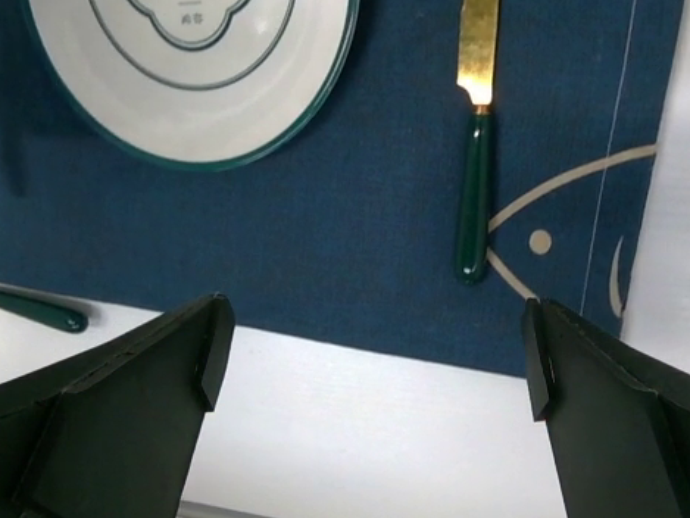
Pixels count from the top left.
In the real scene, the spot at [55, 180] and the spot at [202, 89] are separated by 11.7 centimetres, point to point.
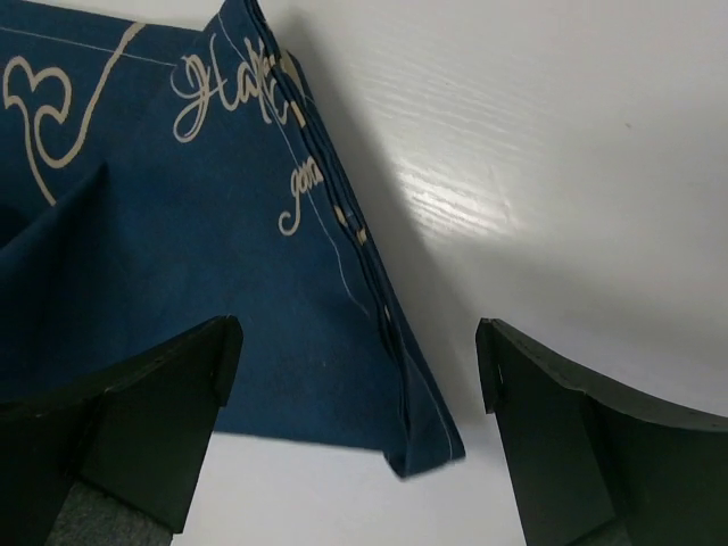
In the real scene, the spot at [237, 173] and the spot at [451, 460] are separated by 15.5 centimetres, point to point.
